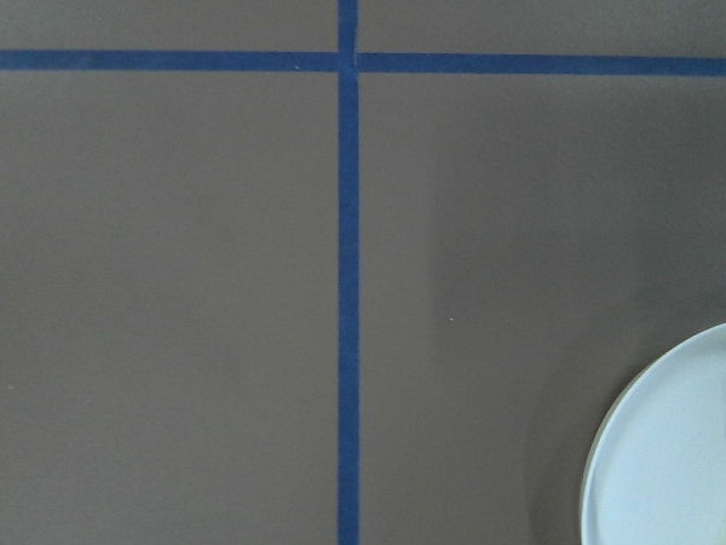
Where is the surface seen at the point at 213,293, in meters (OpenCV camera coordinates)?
(-0.070, 0.010, 0.264)

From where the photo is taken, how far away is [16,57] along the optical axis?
0.266 m

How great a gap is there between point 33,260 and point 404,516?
20.9 cm

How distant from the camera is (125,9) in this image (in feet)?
0.887

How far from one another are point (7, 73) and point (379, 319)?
20.9 centimetres

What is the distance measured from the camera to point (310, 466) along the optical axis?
0.261m

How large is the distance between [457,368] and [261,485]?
10.7 centimetres

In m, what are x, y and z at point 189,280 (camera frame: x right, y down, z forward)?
(-0.081, 0.004, 0.264)

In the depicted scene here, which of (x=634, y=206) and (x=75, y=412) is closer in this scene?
(x=75, y=412)

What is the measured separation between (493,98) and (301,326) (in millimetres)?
145

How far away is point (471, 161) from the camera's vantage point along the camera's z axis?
0.276 m

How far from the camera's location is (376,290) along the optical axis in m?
0.269

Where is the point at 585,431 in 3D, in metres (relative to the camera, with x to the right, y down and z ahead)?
(0.108, 0.077, 0.271)

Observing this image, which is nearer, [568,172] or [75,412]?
[75,412]

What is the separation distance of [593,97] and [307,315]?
0.178 meters

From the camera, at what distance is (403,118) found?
0.902 feet

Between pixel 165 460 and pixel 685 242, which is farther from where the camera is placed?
pixel 685 242

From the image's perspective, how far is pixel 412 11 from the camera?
0.914 ft

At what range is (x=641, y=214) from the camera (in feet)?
0.917

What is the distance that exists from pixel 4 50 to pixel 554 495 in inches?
13.21

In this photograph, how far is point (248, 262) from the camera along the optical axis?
266mm
